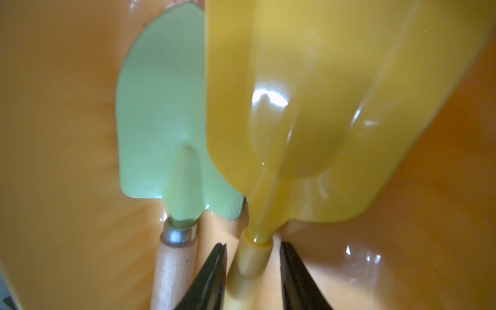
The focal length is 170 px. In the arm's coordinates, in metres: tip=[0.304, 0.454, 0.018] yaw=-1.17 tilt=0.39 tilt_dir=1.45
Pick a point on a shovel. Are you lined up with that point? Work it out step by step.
Shovel: pixel (166, 166)
Where the gripper would land: (248, 253)
Gap right in the image ~ -0.047 m
Gap up in the image ~ 0.043 m
Image right, in the arm's axes = (cos(yaw), sin(yaw)) = (cos(-1.17), sin(-1.17)) = (0.390, -0.921)
Image up, in the arm's axes = (-sin(yaw), cos(yaw)) = (0.921, 0.390)
Move = gap right * image right + gap up * image up = -0.047 * (0.390, -0.921) + 0.043 * (0.921, 0.390) = (0.021, 0.060) m
Target = tip + move = (0.304, 0.454) + (0.021, 0.060) = (0.325, 0.514) m
Length of the move = sqrt(0.021**2 + 0.060**2) = 0.064 m
Lined up (within 0.02 m)? 0.064 >= 0.02, so no
